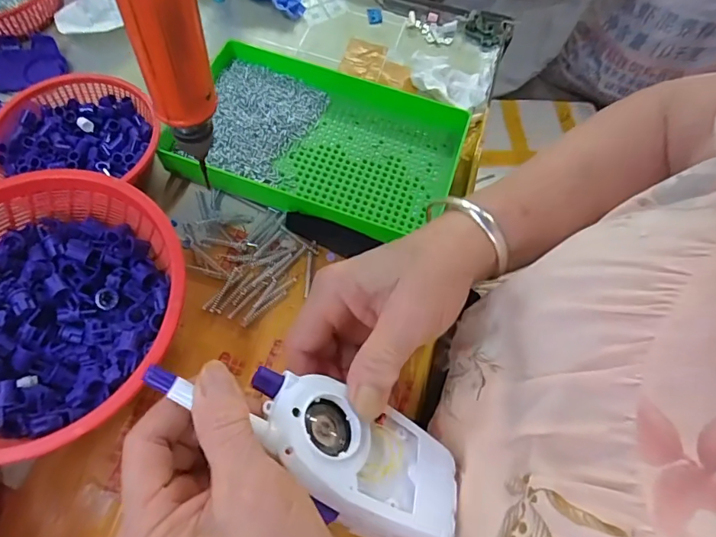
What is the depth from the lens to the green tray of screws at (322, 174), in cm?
41.8
